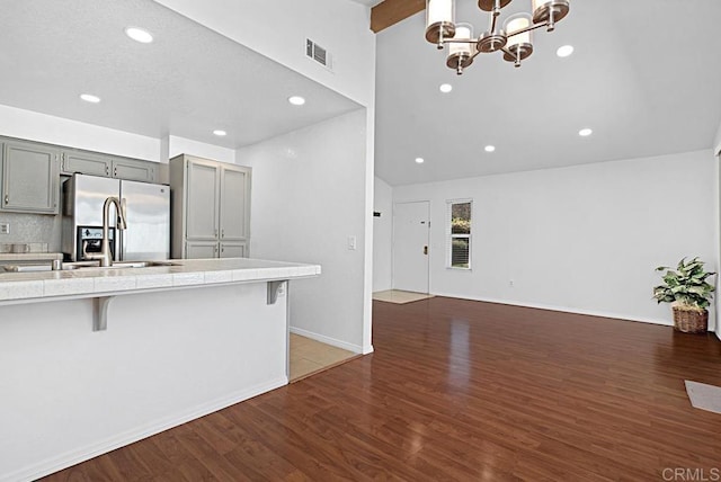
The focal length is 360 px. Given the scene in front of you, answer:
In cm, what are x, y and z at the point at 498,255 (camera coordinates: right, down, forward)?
(253, 26, 662)

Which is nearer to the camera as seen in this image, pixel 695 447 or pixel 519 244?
pixel 695 447

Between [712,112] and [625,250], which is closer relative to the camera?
[712,112]

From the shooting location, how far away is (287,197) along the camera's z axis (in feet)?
14.4

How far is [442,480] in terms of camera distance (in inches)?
67.9

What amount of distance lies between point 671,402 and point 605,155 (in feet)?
13.1

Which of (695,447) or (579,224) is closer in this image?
(695,447)

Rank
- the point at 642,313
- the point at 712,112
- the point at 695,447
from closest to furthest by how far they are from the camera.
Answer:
the point at 695,447
the point at 712,112
the point at 642,313

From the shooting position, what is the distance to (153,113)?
12.3ft

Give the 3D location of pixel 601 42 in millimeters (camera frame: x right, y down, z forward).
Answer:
(2395, -1980, 3596)

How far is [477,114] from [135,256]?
15.4 ft

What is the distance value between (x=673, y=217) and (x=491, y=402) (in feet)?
14.7

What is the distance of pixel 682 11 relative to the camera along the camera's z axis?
10.4 feet

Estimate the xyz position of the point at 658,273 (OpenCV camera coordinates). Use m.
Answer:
(4.22, 0.45, 5.11)

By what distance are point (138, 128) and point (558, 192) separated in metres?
6.17

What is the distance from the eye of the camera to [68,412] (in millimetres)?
1795

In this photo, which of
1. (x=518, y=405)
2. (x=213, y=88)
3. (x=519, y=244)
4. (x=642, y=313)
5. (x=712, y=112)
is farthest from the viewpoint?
(x=519, y=244)

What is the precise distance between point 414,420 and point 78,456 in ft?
5.96

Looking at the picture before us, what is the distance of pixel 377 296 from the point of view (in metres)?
7.22

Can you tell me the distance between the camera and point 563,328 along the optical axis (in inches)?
188

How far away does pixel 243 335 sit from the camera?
2564mm

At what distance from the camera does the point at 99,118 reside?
13.0 feet

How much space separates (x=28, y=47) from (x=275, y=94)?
169cm
